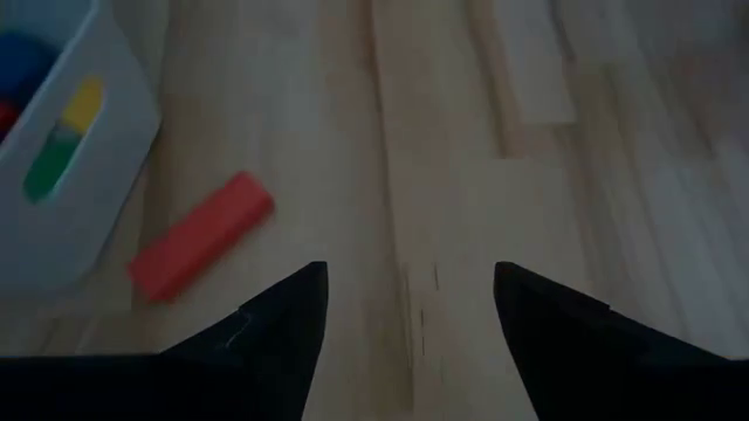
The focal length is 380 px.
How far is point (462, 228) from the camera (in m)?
0.23
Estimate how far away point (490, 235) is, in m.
0.23
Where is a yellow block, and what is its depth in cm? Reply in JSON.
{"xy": [84, 105], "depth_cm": 16.2}
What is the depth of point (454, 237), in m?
0.22
